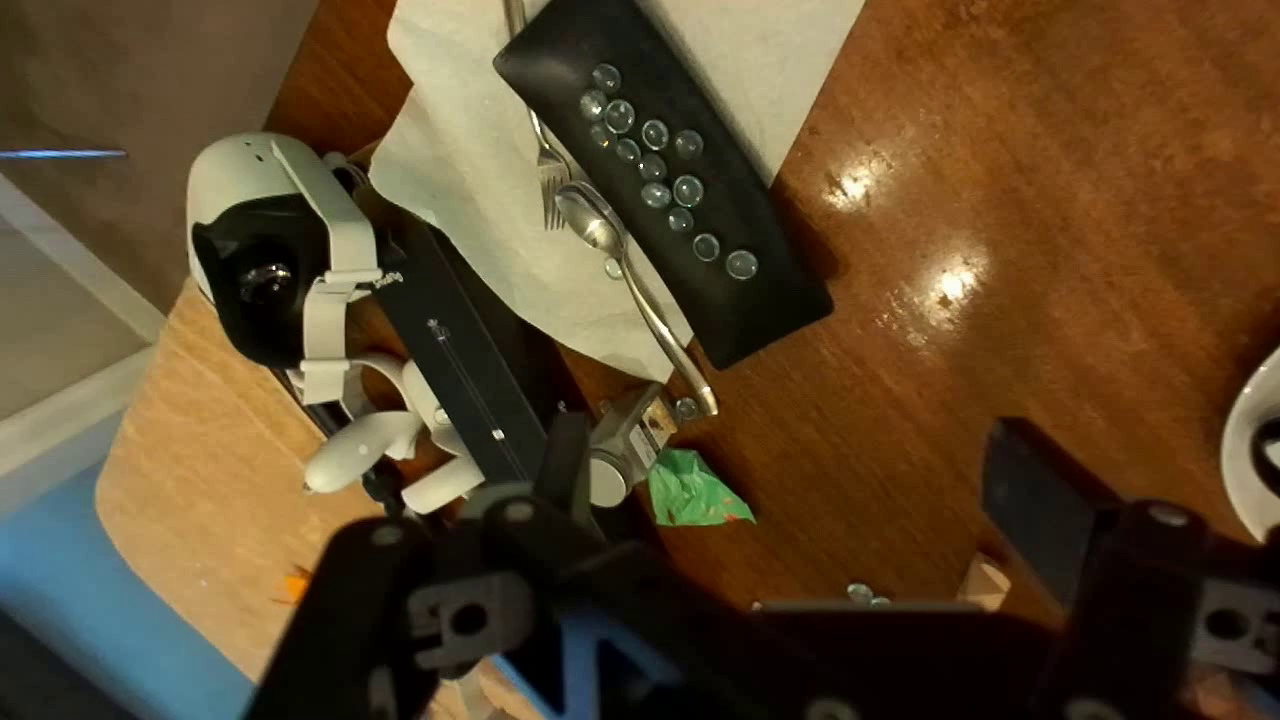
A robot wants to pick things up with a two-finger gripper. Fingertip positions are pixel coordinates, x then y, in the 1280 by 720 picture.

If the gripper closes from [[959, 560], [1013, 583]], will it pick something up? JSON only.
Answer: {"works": true}

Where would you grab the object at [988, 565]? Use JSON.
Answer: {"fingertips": [[955, 562], [1016, 585]]}

